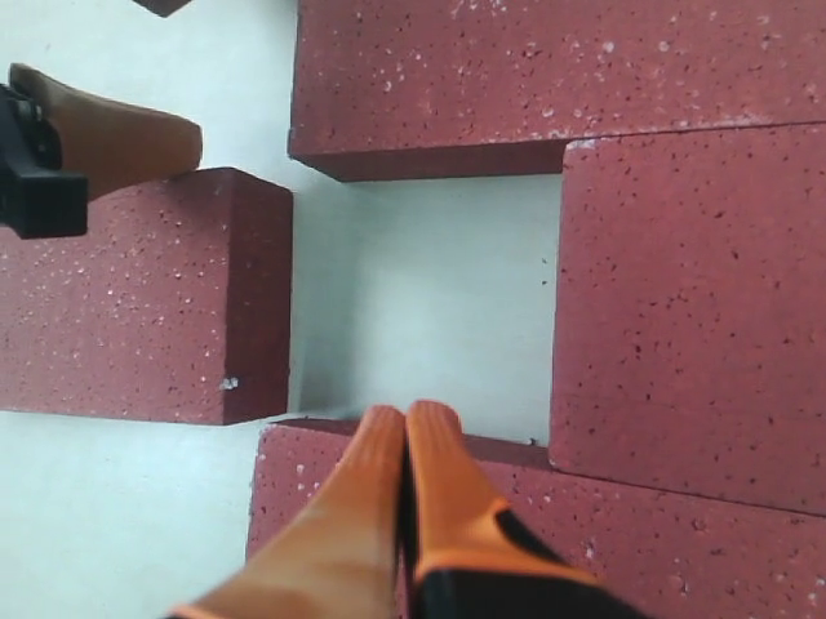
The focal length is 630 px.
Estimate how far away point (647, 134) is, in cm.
22.2
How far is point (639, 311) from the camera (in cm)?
21.7
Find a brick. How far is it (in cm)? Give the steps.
Pixel: (689, 344)
Edges: (687, 134), (687, 491)
Size in pixels = 491 - 134 = 357 px
Physical size: about 11.8 cm
Distance = focal length * physical size / size in pixels = 630 * 11.8 / 357 = 20.8 cm
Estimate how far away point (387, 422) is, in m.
0.106
